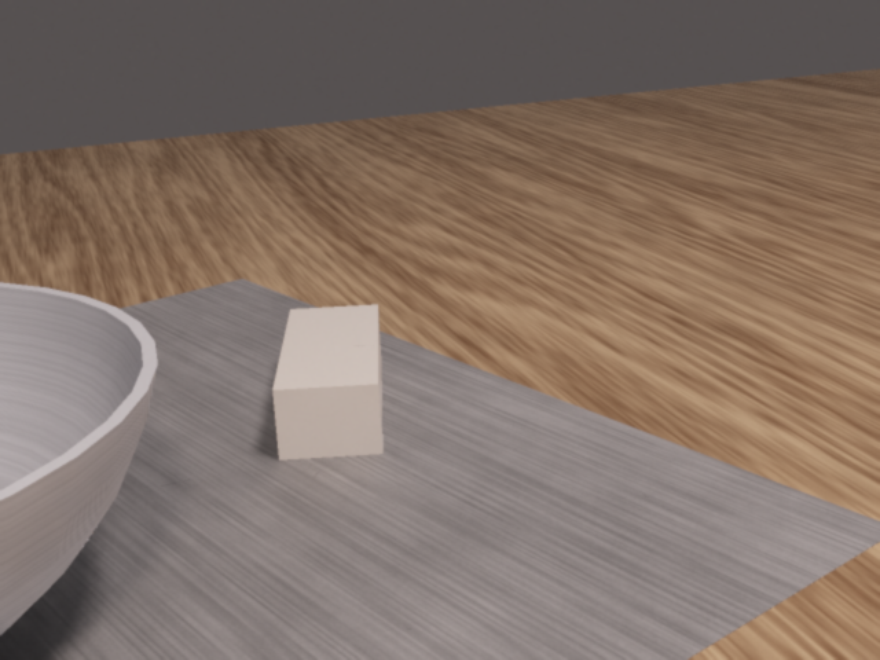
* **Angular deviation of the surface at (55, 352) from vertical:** 27 deg
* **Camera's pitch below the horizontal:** 19 deg
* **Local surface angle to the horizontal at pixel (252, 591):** 0 deg
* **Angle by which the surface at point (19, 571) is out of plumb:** 27 deg
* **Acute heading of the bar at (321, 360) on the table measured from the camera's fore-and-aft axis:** 2 deg
